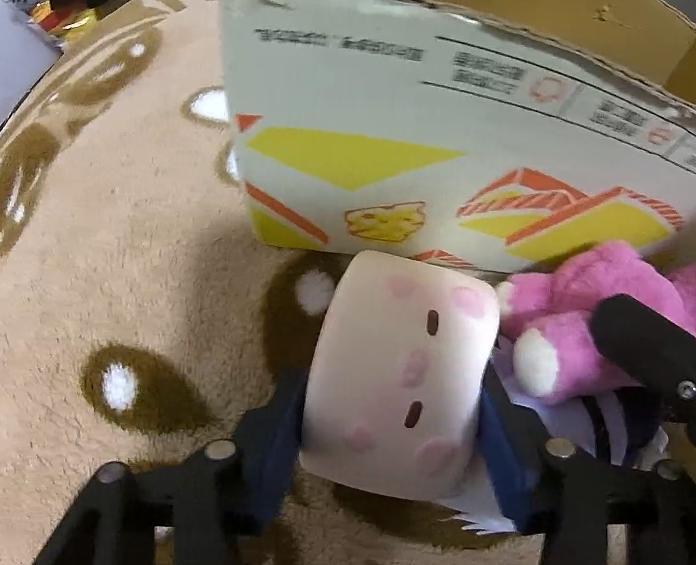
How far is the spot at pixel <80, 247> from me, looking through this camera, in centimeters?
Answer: Approx. 15.5 cm
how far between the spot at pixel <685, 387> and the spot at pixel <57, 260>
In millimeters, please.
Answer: Approx. 245 mm
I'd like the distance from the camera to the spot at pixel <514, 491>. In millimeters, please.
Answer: Approx. 70 mm
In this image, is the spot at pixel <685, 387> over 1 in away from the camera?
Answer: Yep
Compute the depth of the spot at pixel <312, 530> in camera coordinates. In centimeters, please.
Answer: Approx. 12.3 cm
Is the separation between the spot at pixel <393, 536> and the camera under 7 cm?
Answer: Nope
